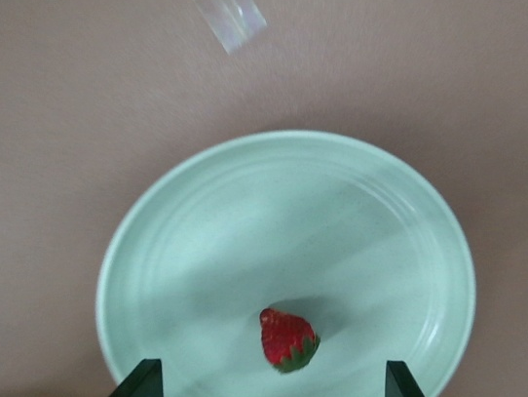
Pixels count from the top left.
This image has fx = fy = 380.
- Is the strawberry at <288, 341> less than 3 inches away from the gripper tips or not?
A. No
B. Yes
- B.
